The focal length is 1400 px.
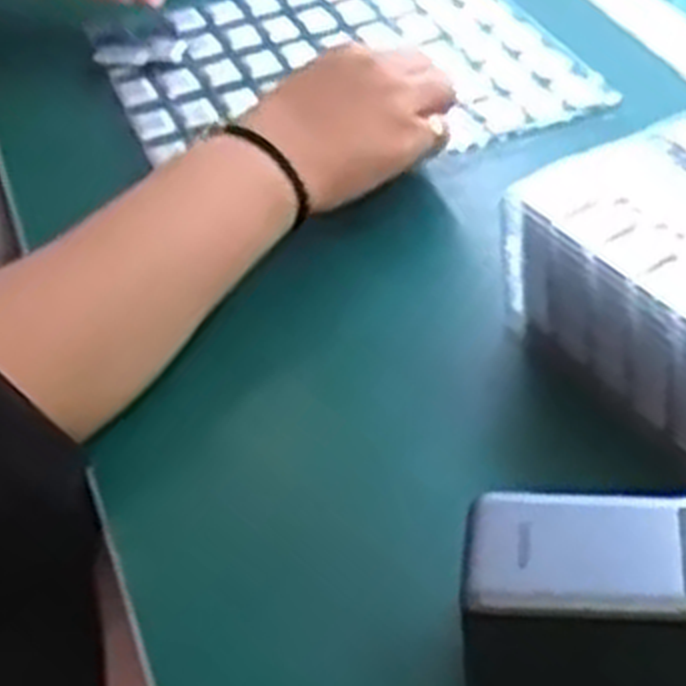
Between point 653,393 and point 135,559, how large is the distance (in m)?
0.238

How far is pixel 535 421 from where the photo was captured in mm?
658

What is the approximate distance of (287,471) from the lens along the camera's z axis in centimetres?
64.8

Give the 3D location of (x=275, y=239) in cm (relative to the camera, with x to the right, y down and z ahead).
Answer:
(-3.2, -5.0, 67.3)

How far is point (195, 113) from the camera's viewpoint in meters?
0.818

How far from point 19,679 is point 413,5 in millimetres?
473

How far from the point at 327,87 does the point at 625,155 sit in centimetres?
15.2

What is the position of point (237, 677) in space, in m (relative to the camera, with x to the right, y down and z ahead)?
(-0.047, 0.151, 0.662)

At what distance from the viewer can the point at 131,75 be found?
33.64 inches

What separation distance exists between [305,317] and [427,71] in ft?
0.506

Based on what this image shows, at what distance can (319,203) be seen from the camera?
680 millimetres

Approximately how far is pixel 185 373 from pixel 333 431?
7.2 centimetres

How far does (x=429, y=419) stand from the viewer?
65.5 centimetres

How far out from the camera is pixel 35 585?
705mm

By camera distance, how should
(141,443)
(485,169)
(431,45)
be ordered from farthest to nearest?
(431,45) → (485,169) → (141,443)

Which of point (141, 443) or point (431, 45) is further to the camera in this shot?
point (431, 45)

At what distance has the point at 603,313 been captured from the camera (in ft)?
1.913

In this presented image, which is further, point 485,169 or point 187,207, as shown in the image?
point 485,169

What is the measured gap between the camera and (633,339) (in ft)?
1.862

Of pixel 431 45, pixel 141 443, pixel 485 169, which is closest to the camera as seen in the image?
pixel 141 443

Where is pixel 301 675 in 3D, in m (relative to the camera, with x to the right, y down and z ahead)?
(-0.018, 0.151, 0.664)

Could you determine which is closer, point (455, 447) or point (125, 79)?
point (455, 447)

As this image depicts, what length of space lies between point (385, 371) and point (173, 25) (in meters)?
0.358
